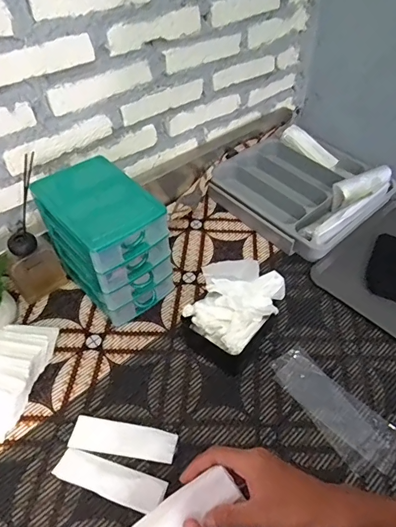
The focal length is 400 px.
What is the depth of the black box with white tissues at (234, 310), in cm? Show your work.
Endpoints: (256, 261), (207, 358)
Physical span: about 18.3 cm
Span in pixels = sqrt((256 - 207)^2 + (358 - 261)^2) = 109 px
Depth = focal length * physical span / span in pixels = 400 * 18.3 / 109 = 67.2 cm
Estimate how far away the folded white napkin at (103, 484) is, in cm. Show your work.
Endpoints: (58, 461), (162, 500)
Physical span: about 15.1 cm
Span in pixels = sqrt((162 - 58)^2 + (500 - 461)^2) = 111 px
Depth = focal length * physical span / span in pixels = 400 * 15.1 / 111 = 54.4 cm
